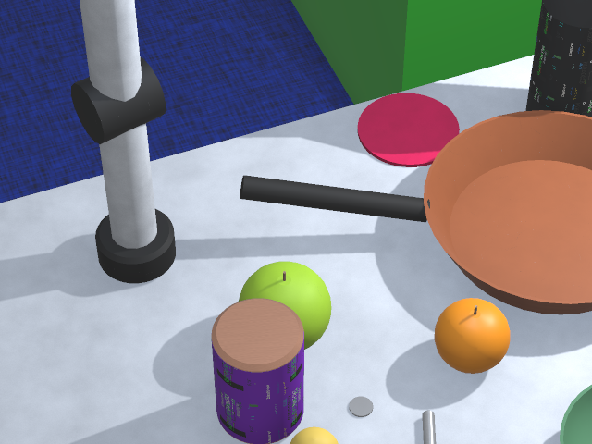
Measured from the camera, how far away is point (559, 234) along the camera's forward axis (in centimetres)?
143.7

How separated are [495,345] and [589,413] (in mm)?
95

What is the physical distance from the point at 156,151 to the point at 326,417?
153.1 centimetres

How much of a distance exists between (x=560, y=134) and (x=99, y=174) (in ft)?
4.562

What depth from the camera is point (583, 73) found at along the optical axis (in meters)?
1.452

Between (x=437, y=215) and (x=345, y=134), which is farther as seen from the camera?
(x=345, y=134)

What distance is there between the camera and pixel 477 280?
1361mm

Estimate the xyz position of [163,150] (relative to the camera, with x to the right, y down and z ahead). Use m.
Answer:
(-0.239, -0.129, 2.785)

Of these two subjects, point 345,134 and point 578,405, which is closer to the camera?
point 578,405

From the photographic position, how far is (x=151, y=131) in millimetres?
2816

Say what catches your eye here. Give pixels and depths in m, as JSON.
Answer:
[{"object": "coin", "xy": [361, 406], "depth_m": 1.311}]

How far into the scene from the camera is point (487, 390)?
132.4 centimetres

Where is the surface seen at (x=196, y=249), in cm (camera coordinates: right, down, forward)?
(-9.2, 2.5, 143.2)

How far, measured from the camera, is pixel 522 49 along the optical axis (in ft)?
8.621

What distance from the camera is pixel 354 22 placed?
2.722m

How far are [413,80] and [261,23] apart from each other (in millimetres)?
531

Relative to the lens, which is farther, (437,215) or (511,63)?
(511,63)

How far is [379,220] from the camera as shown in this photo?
145.5 cm
